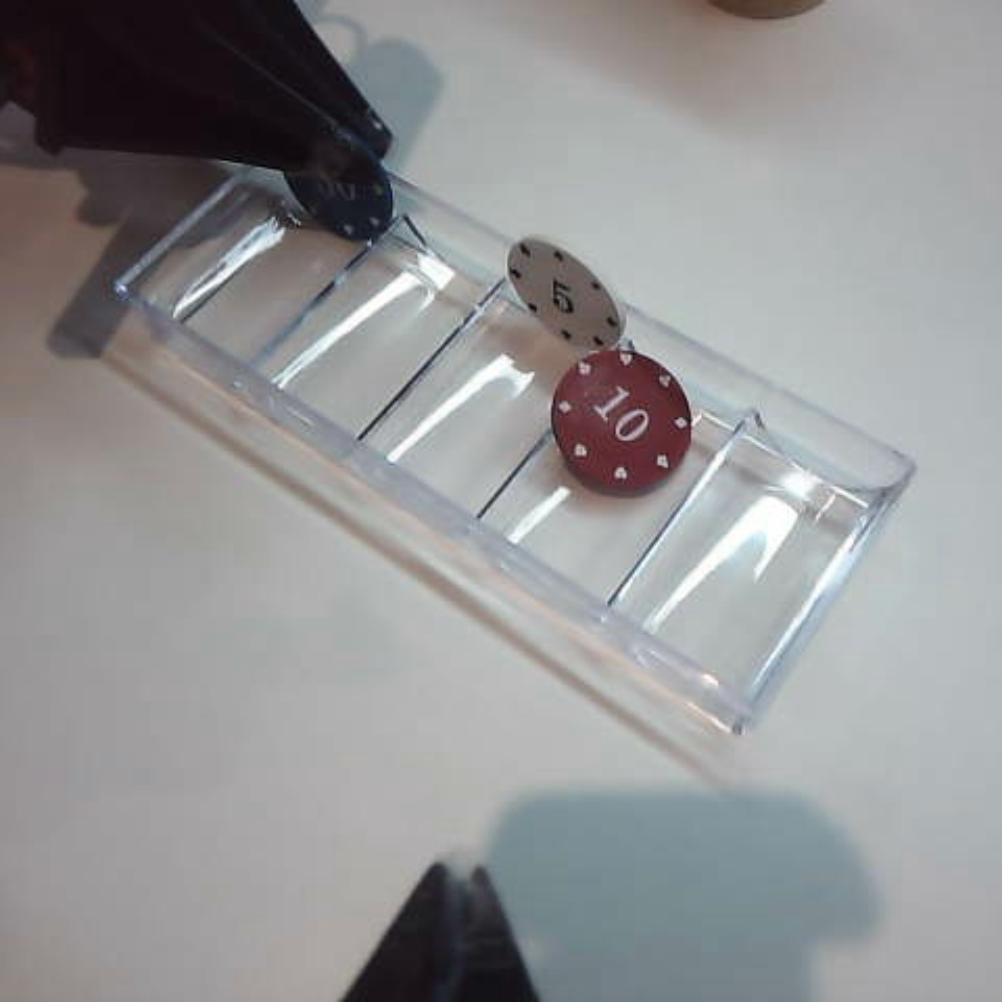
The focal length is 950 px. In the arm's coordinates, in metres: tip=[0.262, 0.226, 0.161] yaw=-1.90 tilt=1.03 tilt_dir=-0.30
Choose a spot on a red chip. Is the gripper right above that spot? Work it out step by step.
Red chip: pixel (621, 406)
Spot straight below the gripper: (536, 940)
Error right in the image ≈ 0.020 m
Error up in the image ≈ 0.127 m
Image right, in the arm's axes = (cos(yaw), sin(yaw)) = (cos(-1.90), sin(-1.90)) = (-0.323, -0.946)
Image up, in the arm's axes = (-sin(yaw), cos(yaw)) = (0.946, -0.323)
Move = error right * image right + error up * image up = 0.020 * (-0.323, -0.946) + 0.127 * (0.946, -0.323) = (0.114, -0.060) m
New position = tip + move = (0.262, 0.226) + (0.114, -0.060) = (0.376, 0.166) m
Length of the move = sqrt(0.114^2 + (-0.060)^2) = 0.129 m
Lined up (within 0.02 m)? 0.129 >= 0.02, so no
